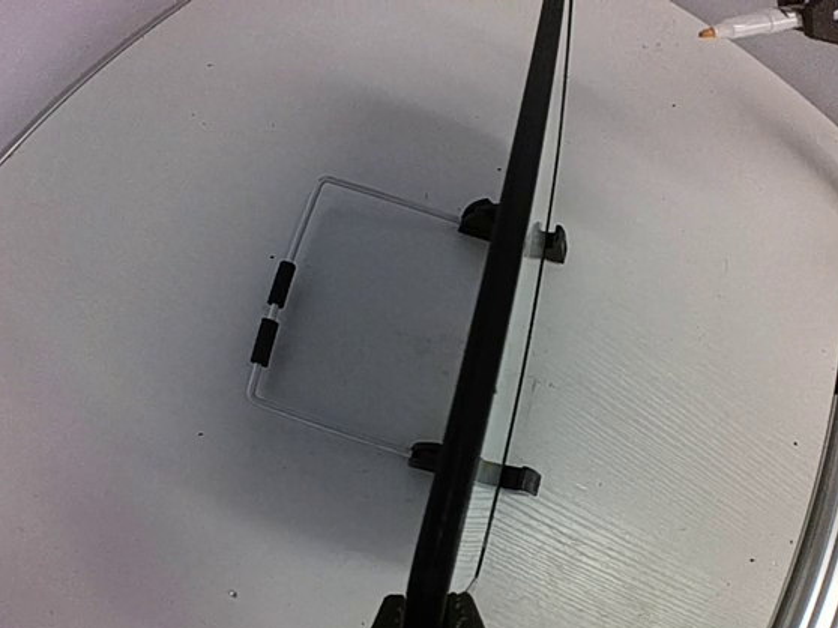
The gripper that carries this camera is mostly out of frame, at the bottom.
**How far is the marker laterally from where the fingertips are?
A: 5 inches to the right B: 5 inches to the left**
A: 5 inches to the right

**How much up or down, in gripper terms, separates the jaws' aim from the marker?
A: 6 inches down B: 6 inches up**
B: 6 inches up

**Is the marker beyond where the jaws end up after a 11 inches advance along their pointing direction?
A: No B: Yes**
A: No

